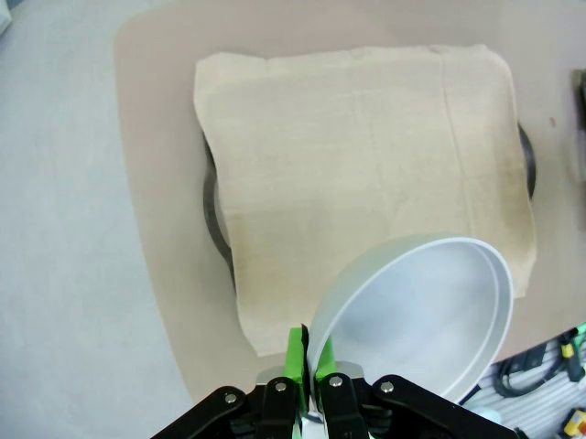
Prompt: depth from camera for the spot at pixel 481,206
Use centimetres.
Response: 40.5 centimetres

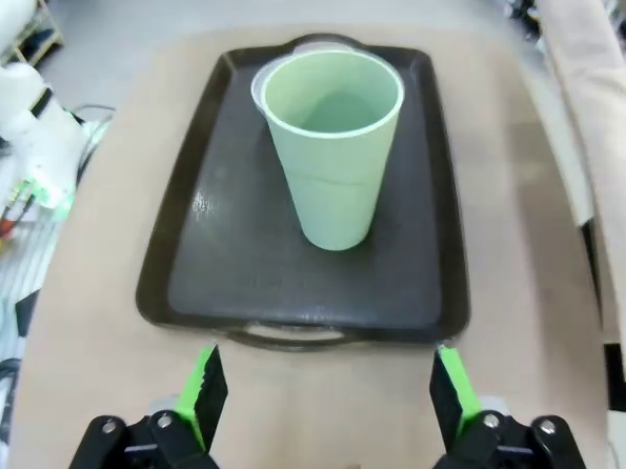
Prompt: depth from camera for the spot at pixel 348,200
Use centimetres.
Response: 26.5 centimetres

